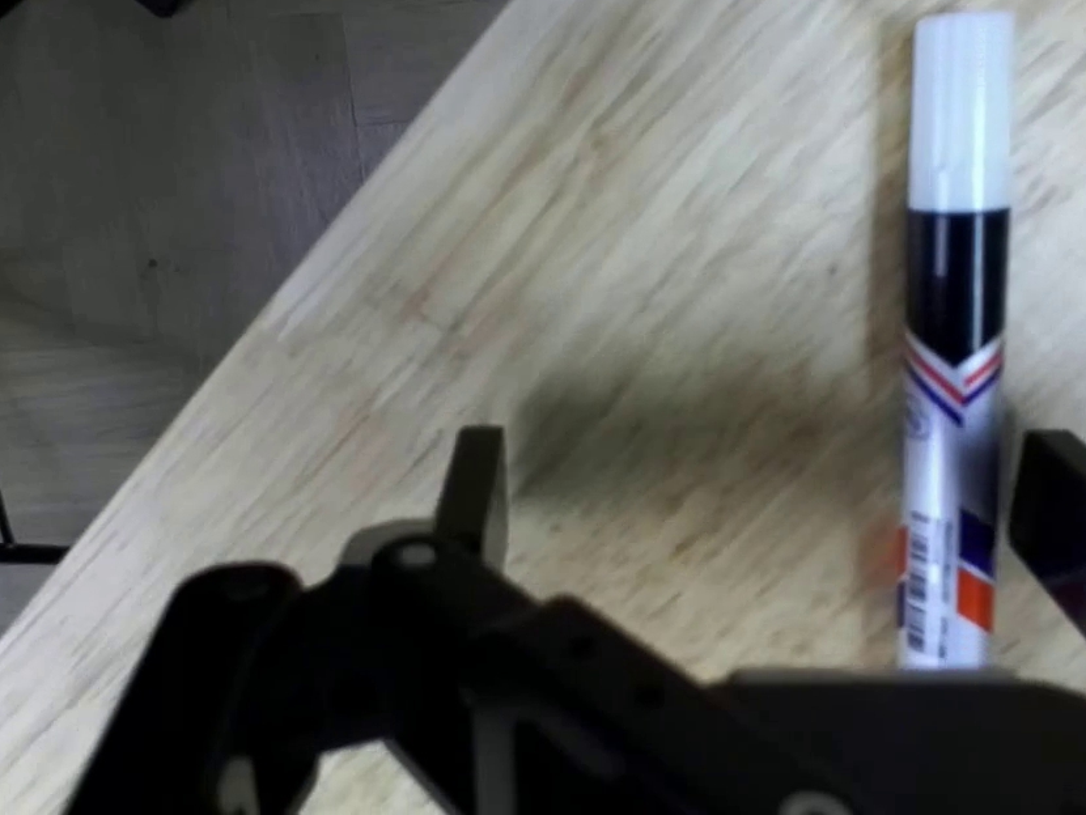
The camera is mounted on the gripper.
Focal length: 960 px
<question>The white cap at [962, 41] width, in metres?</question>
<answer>Just about 0.014 m.</answer>
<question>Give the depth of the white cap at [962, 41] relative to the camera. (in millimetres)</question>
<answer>It's about 138 mm away.</answer>
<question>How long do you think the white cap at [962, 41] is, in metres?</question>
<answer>Around 0.028 m, longest side.</answer>
